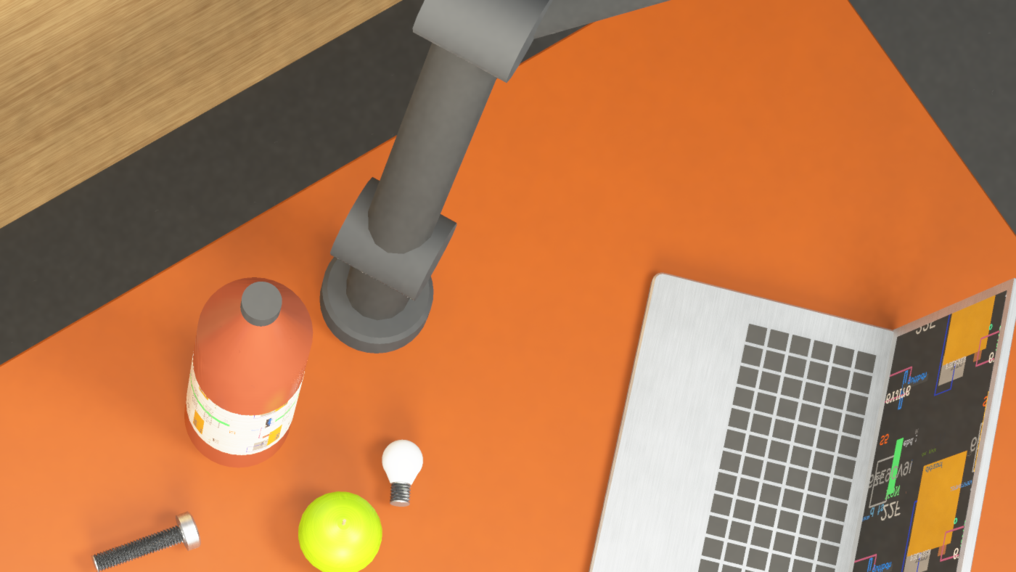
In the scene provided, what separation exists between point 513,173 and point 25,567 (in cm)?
53.2

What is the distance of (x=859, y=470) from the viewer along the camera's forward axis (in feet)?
9.873

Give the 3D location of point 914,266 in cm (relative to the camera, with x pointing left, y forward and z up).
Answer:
(-34.8, 308.5, 1.7)

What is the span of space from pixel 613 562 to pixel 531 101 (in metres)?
0.411

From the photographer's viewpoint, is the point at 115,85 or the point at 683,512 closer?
the point at 683,512

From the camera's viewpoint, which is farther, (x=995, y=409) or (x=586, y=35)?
(x=586, y=35)

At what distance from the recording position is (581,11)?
260.8 centimetres

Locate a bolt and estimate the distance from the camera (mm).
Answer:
(151, 544), 2904 mm

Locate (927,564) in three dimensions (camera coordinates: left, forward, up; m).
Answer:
(-0.332, 2.854, -0.220)

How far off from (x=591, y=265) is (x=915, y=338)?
0.279 m

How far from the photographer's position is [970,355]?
2.905 meters

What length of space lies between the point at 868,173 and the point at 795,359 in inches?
7.42

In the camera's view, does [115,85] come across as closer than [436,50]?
No

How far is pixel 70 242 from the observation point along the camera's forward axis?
3.868 meters

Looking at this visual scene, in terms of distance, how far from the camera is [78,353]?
2966 millimetres

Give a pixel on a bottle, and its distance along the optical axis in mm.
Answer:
(247,371), 2723 mm

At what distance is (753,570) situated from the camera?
297.1 centimetres

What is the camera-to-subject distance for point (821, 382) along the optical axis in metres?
3.029

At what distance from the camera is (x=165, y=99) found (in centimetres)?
381.1
